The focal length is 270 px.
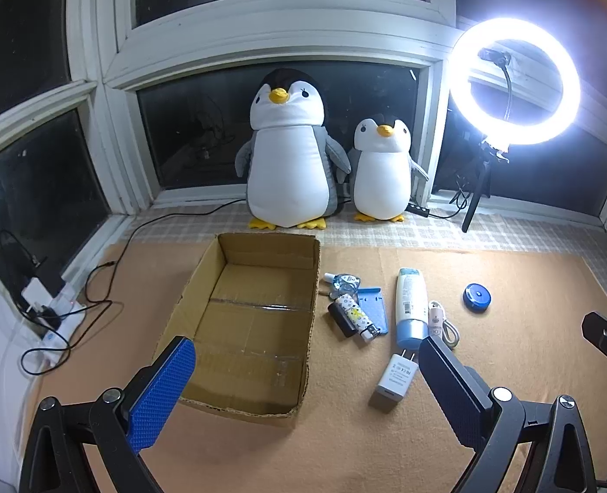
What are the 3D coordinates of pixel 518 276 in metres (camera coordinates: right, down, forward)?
(0.417, 0.053, 0.395)

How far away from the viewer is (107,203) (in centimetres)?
56.0

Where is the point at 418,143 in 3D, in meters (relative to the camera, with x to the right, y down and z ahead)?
(0.248, -0.226, 0.515)

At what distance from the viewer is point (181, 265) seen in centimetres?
45.5

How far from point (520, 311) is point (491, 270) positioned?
0.101 metres

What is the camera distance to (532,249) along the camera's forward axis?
0.458 meters

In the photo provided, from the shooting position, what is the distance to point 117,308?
376 millimetres

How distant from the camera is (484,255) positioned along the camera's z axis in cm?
44.6

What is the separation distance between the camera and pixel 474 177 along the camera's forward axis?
1.601 ft

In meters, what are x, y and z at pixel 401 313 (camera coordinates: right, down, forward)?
(0.130, 0.088, 0.332)

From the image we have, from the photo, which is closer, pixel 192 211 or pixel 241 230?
pixel 241 230

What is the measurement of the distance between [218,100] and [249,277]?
1.296 feet

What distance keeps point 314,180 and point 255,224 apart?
14.9 cm

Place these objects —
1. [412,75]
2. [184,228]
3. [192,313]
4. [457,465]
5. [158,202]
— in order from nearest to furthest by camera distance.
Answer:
[457,465] < [192,313] < [412,75] < [184,228] < [158,202]

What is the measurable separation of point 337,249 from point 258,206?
17.1 cm

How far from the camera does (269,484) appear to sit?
19.2 cm

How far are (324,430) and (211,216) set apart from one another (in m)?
0.491

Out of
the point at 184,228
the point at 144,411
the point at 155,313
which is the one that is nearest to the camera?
the point at 144,411

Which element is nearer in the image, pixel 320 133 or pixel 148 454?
pixel 148 454

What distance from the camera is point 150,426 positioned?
6.2 cm

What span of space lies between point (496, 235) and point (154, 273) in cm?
72.4

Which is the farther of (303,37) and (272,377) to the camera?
(303,37)

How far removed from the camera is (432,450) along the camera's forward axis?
0.206 metres
